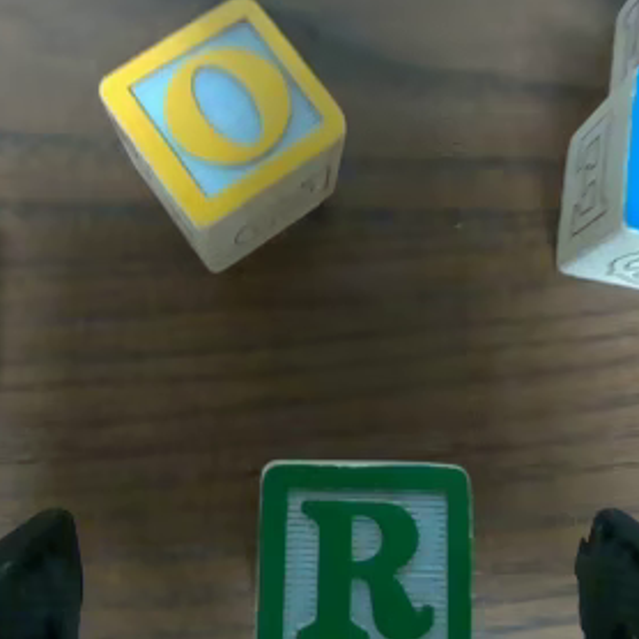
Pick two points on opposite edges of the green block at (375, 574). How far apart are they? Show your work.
Physical size ≈ 2.9 cm
Edge pixels: (258, 574), (470, 574)
Apparent size = 470 − 258 = 212 px
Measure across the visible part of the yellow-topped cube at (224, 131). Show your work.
Physical size ≈ 3.1 cm
Edge pixels: (150, 183), (311, 72)
Apparent size = √((311 − 150)² + (183 − 72)²) = 196 px
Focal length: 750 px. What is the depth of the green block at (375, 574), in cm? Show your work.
Depth = focal length × physical size / apparent size = 750 × 2.9 / 212 = 10.3 cm
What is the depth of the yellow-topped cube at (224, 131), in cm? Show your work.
Depth = focal length × physical size / apparent size = 750 × 3.1 / 196 = 11.9 cm
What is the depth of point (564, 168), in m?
0.15
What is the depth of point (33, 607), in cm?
8.0
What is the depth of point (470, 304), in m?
0.14
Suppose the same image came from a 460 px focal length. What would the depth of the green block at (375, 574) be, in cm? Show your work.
Depth = focal length × physical size / apparent size = 460 × 2.9 / 212 = 6.3 cm
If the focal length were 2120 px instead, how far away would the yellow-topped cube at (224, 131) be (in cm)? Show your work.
Depth = focal length × physical size / apparent size = 2120 × 3.1 / 196 = 33.5 cm
